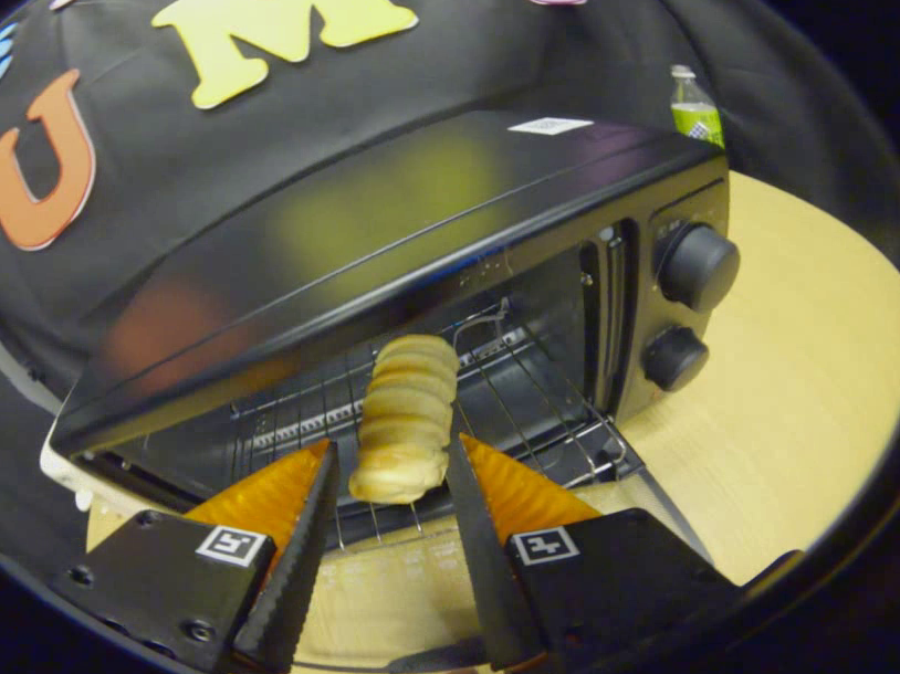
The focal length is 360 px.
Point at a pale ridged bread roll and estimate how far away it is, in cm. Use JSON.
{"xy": [406, 427], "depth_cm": 14.6}
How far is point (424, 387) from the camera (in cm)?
16.2
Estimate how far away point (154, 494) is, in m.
0.13
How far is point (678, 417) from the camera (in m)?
0.17
